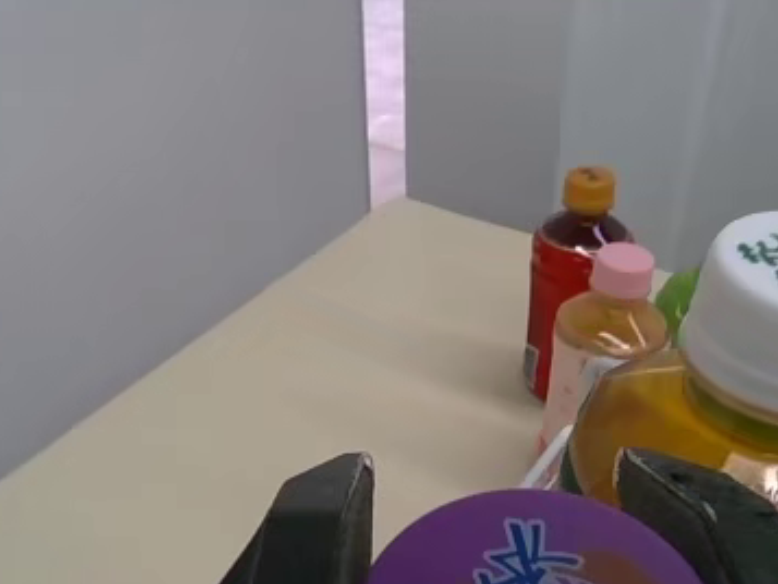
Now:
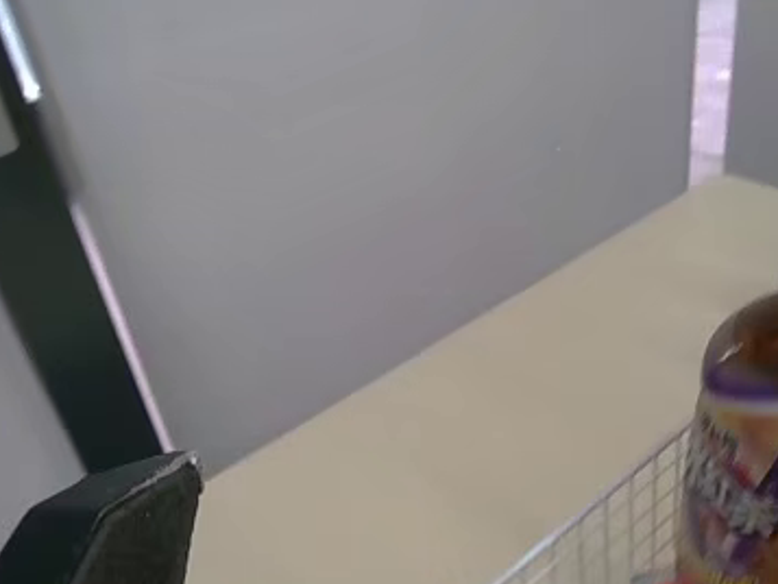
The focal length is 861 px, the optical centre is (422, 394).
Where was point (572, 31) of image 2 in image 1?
[215, 39]
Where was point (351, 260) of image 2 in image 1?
out of view
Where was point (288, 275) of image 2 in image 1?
out of view
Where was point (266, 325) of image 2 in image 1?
out of view
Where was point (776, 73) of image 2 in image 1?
[451, 89]
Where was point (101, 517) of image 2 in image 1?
on the gripper
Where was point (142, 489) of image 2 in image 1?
on the gripper
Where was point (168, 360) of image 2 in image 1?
out of view
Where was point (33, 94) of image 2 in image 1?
out of view
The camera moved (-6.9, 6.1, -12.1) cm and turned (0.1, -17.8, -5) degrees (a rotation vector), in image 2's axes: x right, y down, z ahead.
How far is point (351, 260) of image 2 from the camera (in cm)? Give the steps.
In image 1: out of view, so can't triangulate
Depth by eye ≈ 79.7 cm
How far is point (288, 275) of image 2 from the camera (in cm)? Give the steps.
In image 1: out of view, so can't triangulate
Depth by eye ≈ 76.0 cm
